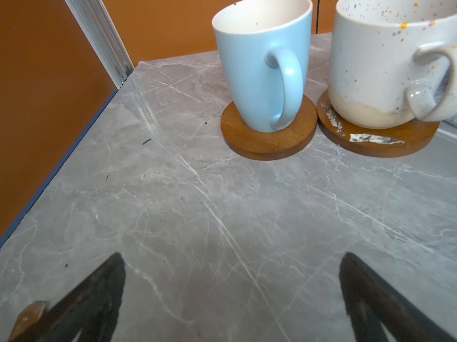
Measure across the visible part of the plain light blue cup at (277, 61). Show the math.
Real size ≈ 7.1 cm
Edges: (225, 73), (309, 54)
Size in pixels = √((309 - 225)² + (73 - 54)²) = 86 px
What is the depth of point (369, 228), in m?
0.17
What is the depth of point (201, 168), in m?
0.24
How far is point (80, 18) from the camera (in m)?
0.41
